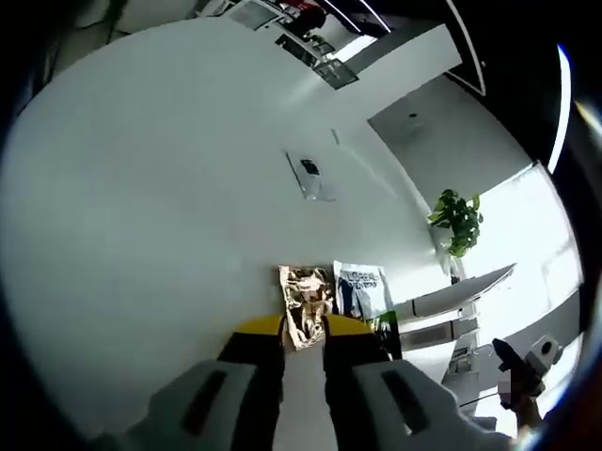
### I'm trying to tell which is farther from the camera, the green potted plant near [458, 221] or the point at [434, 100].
The point at [434, 100] sits farther back.

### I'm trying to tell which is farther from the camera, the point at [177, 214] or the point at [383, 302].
The point at [383, 302] sits farther back.

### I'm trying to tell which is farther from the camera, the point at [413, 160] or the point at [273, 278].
The point at [413, 160] sits farther back.

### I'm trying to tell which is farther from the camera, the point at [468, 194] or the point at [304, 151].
The point at [468, 194] sits farther back.

